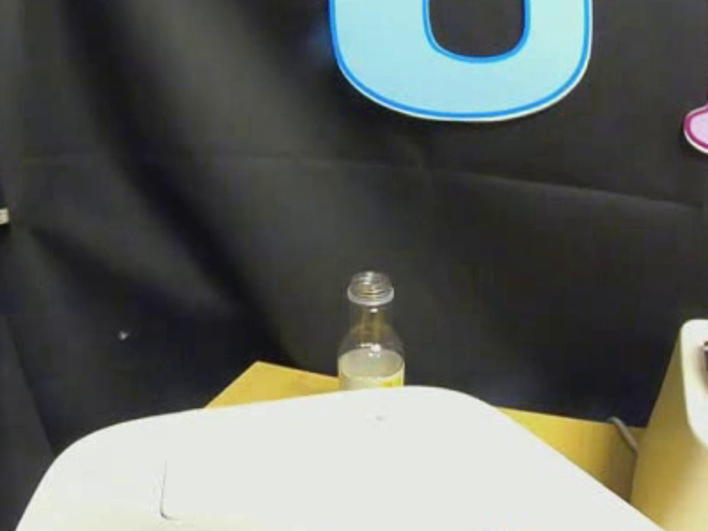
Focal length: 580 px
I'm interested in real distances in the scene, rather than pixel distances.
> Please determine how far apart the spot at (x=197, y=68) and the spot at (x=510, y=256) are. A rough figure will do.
The distance is about 43 centimetres.
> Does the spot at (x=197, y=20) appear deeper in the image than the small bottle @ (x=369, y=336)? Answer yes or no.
Yes.
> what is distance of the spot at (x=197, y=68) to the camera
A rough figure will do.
Looks like 61 centimetres.
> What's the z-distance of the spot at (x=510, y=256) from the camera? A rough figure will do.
The spot at (x=510, y=256) sits about 58 centimetres away.
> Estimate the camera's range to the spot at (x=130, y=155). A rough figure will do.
Close to 67 centimetres.
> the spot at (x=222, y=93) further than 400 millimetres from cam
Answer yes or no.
Yes.
